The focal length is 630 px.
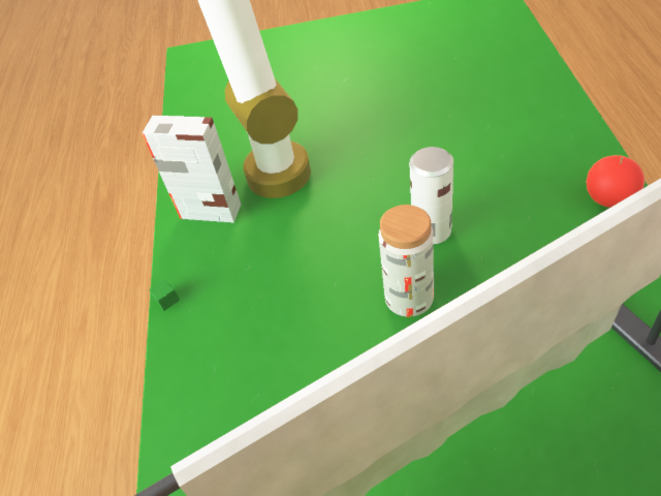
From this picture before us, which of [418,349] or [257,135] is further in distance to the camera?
[257,135]

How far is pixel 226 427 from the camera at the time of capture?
28.39 inches

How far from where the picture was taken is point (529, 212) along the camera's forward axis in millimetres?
871

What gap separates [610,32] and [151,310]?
2419 mm

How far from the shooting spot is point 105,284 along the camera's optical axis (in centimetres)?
204.3

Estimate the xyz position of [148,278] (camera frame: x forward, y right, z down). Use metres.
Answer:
(2.038, -0.588, 0.098)

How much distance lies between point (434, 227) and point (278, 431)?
0.49 meters

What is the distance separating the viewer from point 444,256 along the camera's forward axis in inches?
33.05

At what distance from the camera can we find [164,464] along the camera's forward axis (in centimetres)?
70.2

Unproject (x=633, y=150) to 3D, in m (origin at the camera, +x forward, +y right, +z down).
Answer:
(2.135, 1.024, -0.330)

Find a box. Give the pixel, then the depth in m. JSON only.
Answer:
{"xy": [193, 167], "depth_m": 0.853}

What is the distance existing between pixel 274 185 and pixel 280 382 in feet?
1.01

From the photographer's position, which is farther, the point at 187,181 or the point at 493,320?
the point at 187,181

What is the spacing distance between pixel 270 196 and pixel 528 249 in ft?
1.24

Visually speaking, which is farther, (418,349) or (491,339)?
(491,339)

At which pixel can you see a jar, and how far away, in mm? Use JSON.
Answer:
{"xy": [407, 259], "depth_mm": 694}

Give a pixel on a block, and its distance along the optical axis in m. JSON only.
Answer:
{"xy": [164, 295], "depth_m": 0.824}

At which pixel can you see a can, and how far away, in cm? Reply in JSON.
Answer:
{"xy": [434, 188], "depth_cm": 77.0}

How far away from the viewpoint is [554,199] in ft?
2.89

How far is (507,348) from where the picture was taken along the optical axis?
1.577 feet

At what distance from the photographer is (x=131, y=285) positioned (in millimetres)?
2027
